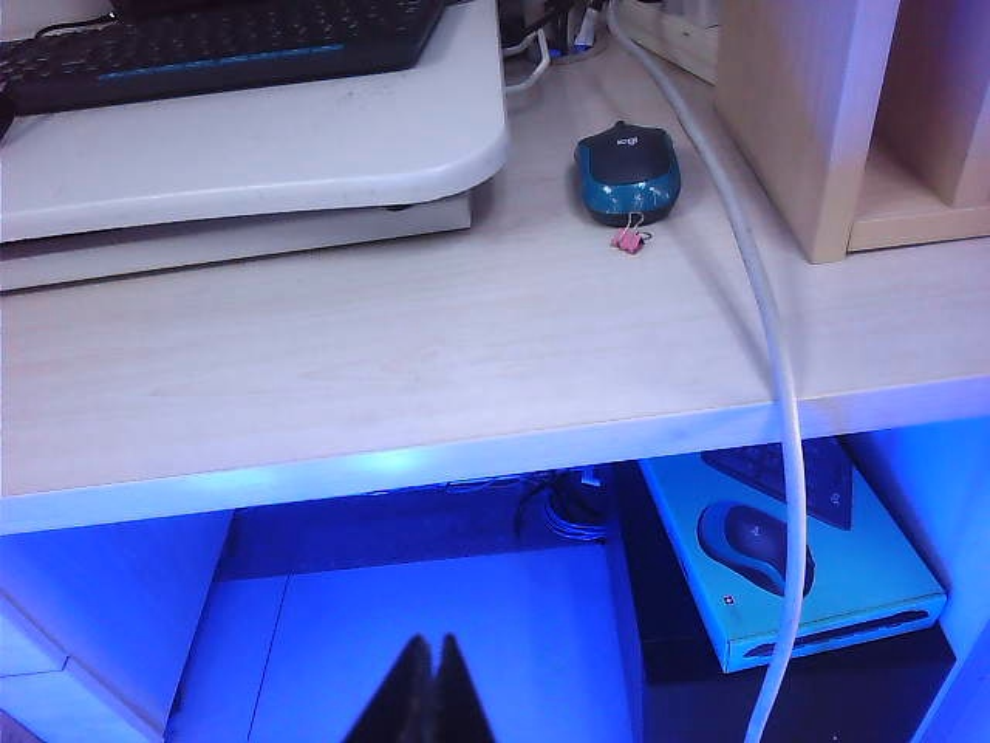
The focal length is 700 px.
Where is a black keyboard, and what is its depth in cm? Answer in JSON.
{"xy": [203, 47], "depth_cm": 48.5}
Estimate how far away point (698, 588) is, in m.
0.527
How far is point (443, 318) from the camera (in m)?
0.352
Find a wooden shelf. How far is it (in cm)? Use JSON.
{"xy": [820, 109], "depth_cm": 31.4}
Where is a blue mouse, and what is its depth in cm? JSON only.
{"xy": [630, 172], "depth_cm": 38.1}
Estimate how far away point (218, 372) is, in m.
0.344
